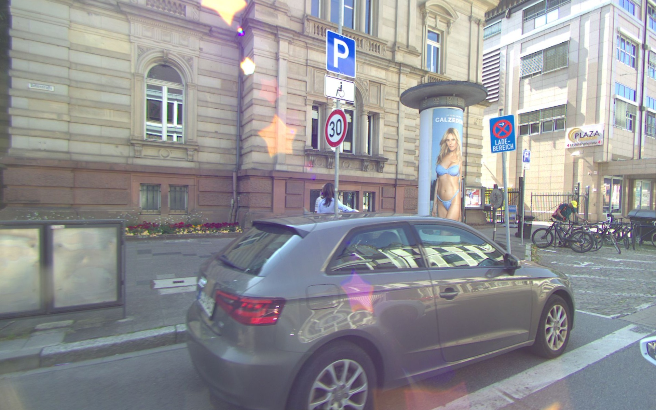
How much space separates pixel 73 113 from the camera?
9.70 meters

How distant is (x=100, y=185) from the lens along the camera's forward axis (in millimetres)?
10003

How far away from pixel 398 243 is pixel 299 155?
31.0 feet

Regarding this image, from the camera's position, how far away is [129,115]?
10371mm

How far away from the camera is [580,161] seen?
23.4m

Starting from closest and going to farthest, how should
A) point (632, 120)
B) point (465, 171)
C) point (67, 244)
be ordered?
point (67, 244) < point (465, 171) < point (632, 120)

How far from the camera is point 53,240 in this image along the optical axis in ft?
11.8

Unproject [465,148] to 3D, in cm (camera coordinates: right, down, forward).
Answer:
(736, -310, 1831)

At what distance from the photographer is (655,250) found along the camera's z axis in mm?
11441

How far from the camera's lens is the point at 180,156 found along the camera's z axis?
36.5 feet

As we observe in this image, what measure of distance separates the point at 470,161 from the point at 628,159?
12.5m

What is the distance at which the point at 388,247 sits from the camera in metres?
2.80

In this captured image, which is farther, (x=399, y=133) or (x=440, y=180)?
(x=399, y=133)

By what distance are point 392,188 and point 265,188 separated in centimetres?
547

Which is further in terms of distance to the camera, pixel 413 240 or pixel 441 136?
pixel 441 136

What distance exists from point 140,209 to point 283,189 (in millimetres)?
4586

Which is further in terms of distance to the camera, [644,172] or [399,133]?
[644,172]

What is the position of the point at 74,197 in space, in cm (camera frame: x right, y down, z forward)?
(-738, -27, 968)

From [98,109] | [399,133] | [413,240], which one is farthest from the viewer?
[399,133]

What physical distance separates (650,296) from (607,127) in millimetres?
23435

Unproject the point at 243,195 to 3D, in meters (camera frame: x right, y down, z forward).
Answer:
(-2.92, -0.38, 11.26)

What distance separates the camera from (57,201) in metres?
9.45

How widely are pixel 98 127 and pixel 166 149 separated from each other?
1895 millimetres
